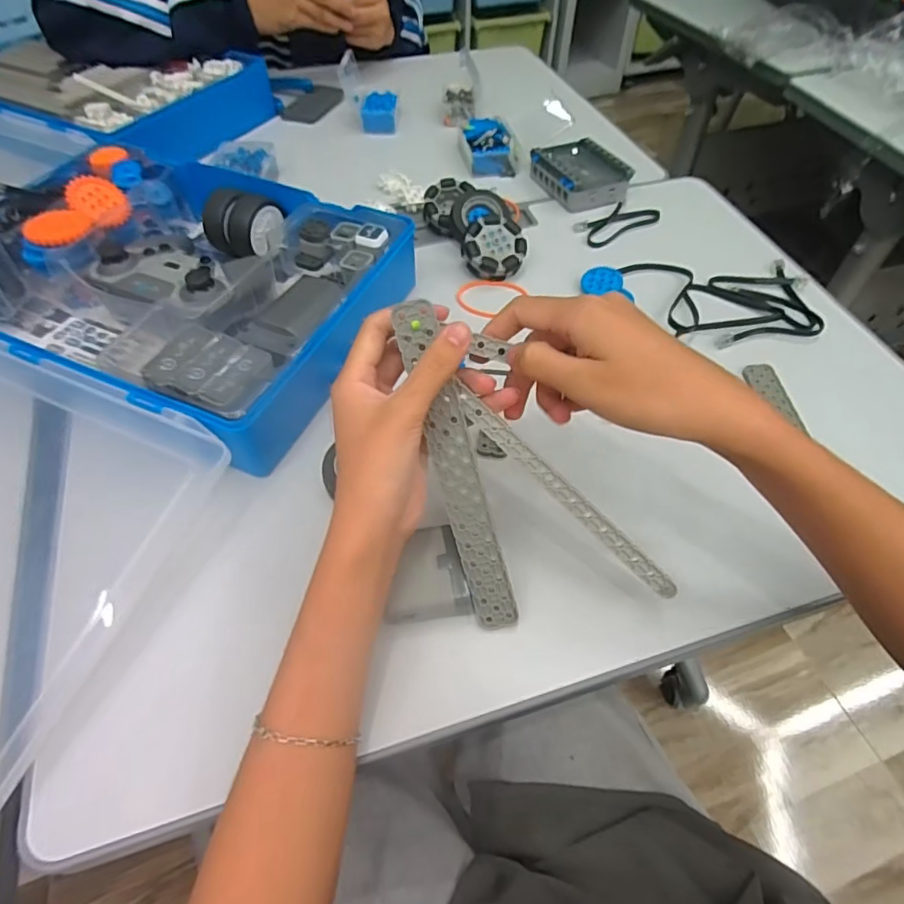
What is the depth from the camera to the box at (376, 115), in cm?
75.0
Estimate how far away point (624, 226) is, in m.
0.594
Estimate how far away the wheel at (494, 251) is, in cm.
54.3
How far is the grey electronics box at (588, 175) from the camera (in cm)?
63.7
